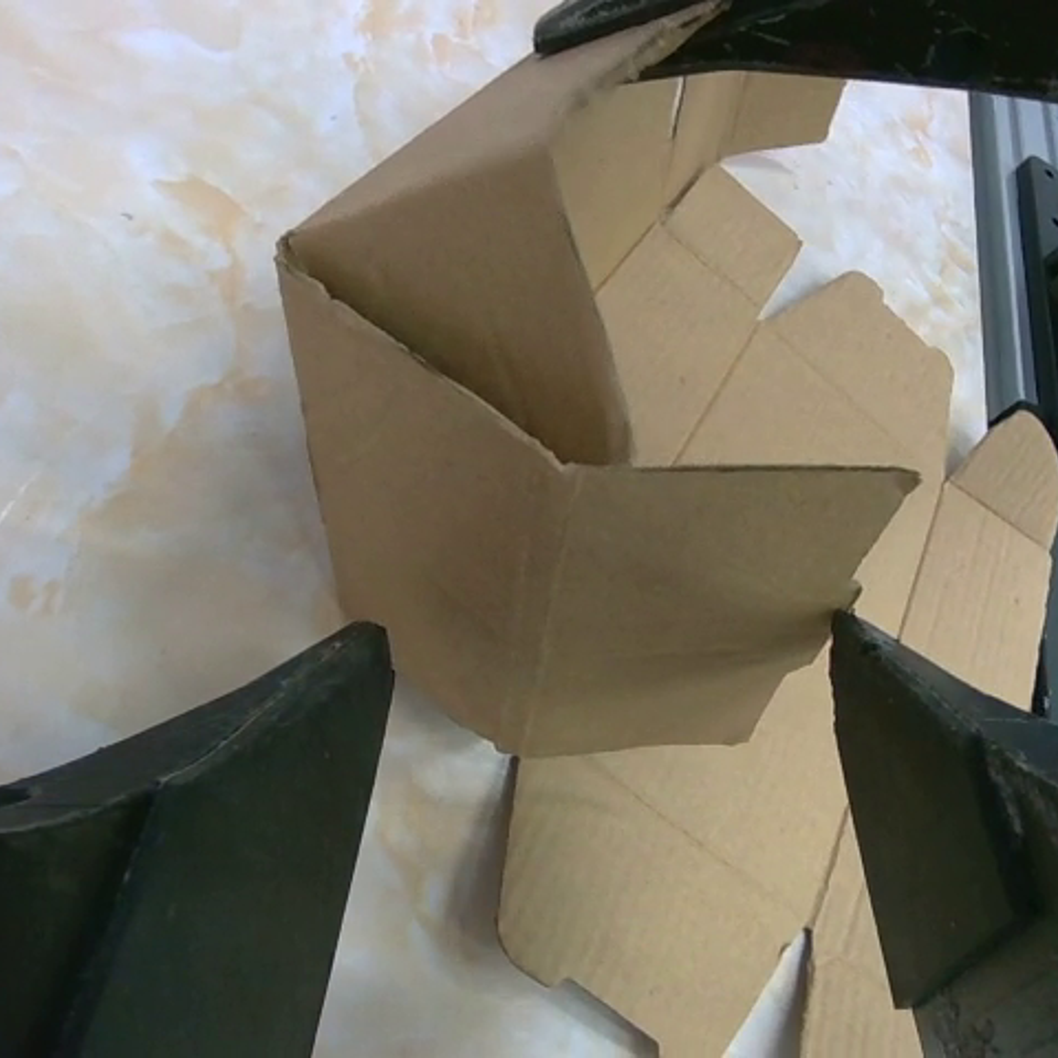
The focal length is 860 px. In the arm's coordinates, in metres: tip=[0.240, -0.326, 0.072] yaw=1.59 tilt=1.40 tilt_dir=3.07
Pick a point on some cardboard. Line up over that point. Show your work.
Cardboard: pixel (541, 369)
Going straight down, the gripper lands at: (605, 641)
Error right in the image ≈ -0.031 m
Error up in the image ≈ 0.016 m
Image right, in the arm's axes = (cos(yaw), sin(yaw)) = (cos(1.59), sin(1.59)) = (-0.019, 1.000)
Image up, in the arm's axes = (-sin(yaw), cos(yaw)) = (-1.000, -0.019)
Move = error right × image right + error up × image up = -0.031 × (-0.019, 1.000) + 0.016 × (-1.000, -0.019) = (-0.015, -0.031) m
Target = tip + move = (0.240, -0.326) + (-0.015, -0.031) = (0.225, -0.357) m
Length of the move = √((-0.015)² + (-0.031)²) = 0.034 m
Lined up before the move (within 0.02 m)? 0.034 ≥ 0.02, so no
